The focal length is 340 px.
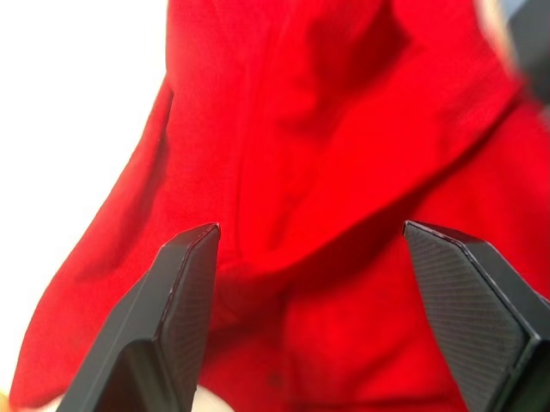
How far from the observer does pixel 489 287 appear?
0.066 meters

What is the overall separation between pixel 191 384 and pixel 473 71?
13.8cm

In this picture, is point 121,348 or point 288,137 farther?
point 288,137

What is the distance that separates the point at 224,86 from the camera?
150 millimetres

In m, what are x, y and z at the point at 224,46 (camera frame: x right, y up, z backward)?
(-0.023, 0.073, -0.154)

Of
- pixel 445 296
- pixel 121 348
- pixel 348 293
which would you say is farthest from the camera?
pixel 348 293

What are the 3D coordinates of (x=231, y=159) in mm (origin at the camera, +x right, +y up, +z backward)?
(-18, 19, -140)

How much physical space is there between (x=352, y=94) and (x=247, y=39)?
0.055 m

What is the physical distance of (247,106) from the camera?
0.144 meters

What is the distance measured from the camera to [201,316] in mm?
80

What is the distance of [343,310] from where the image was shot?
4.58 inches

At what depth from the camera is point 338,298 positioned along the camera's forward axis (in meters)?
0.117

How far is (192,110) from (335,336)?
4.36 inches

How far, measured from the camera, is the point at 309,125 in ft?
0.441

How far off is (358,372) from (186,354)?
0.068 metres

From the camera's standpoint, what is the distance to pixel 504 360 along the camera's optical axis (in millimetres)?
62

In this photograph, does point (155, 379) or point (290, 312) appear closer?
point (155, 379)

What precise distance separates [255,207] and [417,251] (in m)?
0.059

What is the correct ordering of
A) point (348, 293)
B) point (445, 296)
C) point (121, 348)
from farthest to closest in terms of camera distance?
point (348, 293), point (445, 296), point (121, 348)

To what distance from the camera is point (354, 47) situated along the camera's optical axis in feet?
0.448

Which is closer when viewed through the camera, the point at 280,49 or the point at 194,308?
the point at 194,308

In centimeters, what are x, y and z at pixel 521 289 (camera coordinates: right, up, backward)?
(4.7, -1.6, -6.3)
